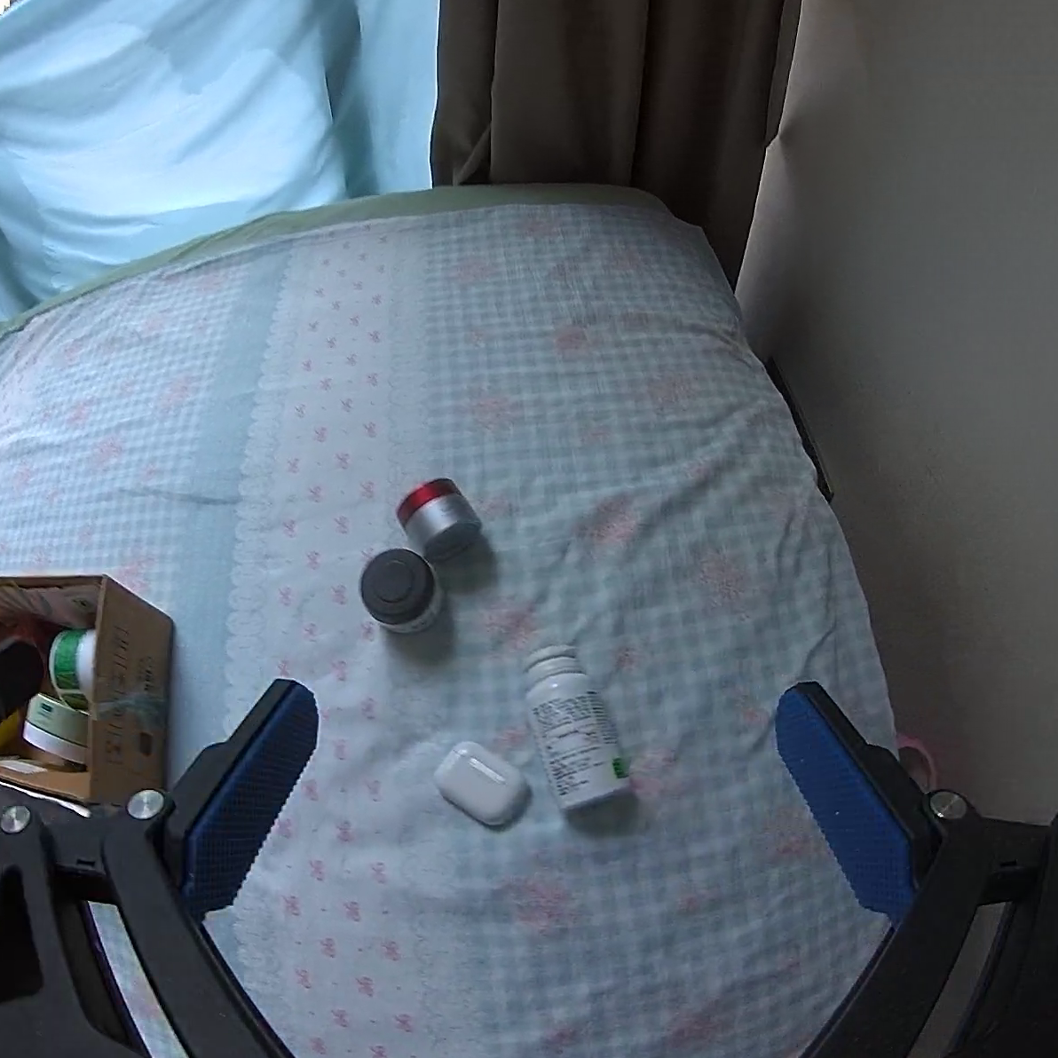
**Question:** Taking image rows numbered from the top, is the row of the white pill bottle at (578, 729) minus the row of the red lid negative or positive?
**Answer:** positive

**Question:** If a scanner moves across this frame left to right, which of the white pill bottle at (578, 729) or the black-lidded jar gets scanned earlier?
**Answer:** the black-lidded jar

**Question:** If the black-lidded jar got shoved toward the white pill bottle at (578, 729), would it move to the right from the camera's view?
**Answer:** yes

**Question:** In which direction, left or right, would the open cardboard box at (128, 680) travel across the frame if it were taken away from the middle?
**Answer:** left

